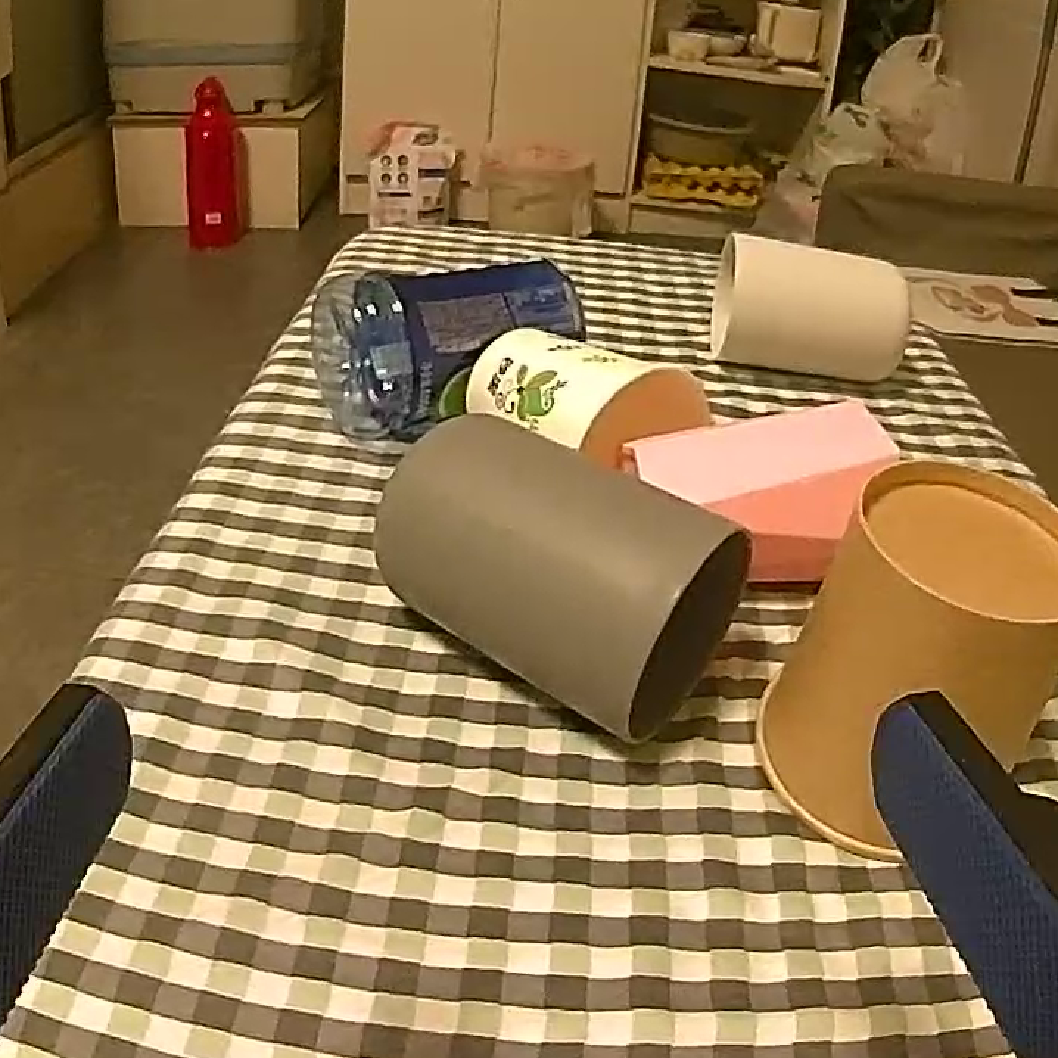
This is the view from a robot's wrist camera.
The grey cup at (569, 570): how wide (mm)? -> It's about 63 millimetres across.
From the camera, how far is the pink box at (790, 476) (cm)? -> It's roughly 29.6 centimetres from the lens.
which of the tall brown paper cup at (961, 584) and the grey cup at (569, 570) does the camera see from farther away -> The more distant is the grey cup.
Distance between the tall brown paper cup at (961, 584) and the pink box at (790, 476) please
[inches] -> Roughly 3.8 inches in a straight line.
